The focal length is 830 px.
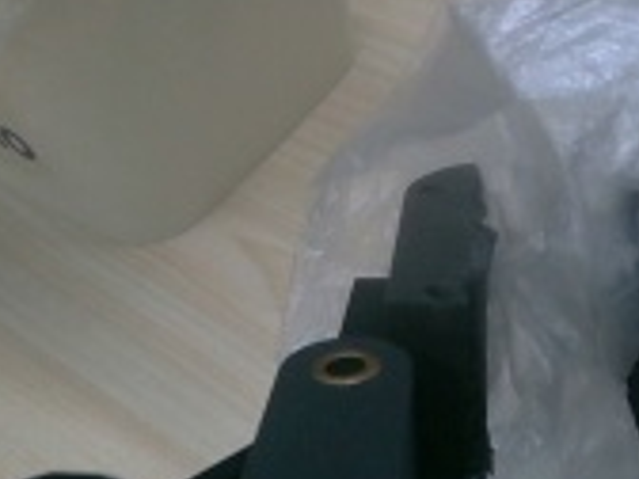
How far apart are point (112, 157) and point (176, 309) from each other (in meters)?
0.057

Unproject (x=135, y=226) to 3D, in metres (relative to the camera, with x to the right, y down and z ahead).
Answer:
(-0.064, -0.006, 0.315)

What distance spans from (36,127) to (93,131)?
0.018m

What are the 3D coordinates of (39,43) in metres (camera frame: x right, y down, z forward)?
(-0.077, -0.056, 0.246)

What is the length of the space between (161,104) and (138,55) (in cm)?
2.2

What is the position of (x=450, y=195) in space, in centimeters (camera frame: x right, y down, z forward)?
(1.5, -0.5, 9.1)

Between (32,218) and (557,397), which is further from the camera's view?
(32,218)

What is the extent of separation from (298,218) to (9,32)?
120 mm

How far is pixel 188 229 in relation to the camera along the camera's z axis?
0.325m

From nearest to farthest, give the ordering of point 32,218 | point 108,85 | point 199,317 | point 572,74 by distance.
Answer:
point 572,74 < point 108,85 < point 199,317 < point 32,218

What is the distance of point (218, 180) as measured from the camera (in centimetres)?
32.4

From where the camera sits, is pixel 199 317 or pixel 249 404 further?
pixel 199 317

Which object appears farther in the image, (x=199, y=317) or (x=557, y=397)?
(x=199, y=317)

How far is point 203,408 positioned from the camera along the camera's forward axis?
0.908ft

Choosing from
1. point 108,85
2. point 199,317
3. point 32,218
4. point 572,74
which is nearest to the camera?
point 572,74

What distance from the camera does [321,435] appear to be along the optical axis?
6.3 cm

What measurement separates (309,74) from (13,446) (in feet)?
0.553

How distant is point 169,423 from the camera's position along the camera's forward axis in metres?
0.276

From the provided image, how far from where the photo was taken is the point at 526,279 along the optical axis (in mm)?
86

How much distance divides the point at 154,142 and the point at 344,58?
0.103 metres

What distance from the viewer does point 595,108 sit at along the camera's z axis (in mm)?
83

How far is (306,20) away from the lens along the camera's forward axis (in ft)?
1.059

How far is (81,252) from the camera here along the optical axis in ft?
1.078
